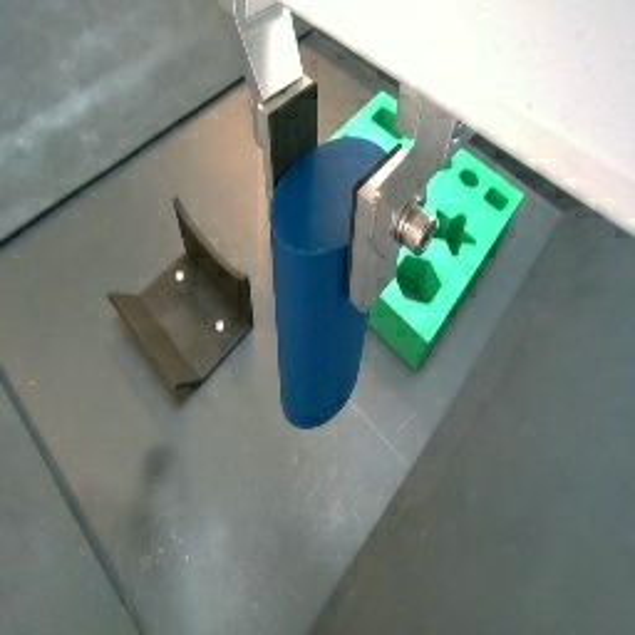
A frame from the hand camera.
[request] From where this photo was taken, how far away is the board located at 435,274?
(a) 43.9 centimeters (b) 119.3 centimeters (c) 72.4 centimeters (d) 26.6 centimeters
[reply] a
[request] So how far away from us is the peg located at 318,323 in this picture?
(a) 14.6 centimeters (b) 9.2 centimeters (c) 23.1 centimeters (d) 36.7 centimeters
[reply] a
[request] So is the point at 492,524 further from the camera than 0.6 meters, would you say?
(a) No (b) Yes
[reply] a
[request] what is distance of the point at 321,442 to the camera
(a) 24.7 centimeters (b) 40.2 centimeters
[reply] b
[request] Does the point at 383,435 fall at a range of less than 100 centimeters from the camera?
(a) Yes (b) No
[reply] a
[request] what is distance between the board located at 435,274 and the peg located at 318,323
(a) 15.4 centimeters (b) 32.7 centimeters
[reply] b
